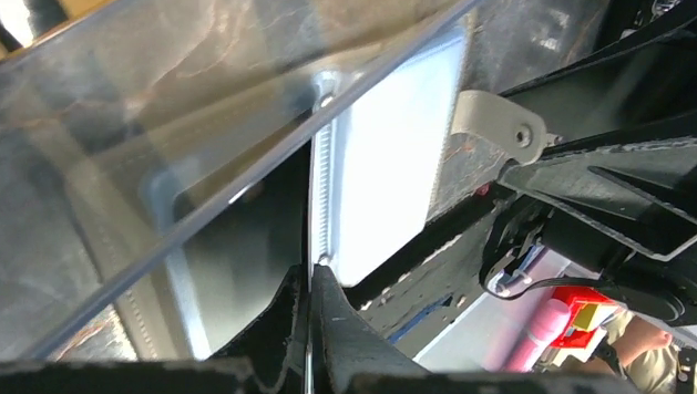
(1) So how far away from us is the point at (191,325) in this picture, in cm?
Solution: 16.0 centimetres
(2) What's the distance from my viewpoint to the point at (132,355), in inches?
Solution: 5.7 inches
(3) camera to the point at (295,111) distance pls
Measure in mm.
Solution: 148 millimetres
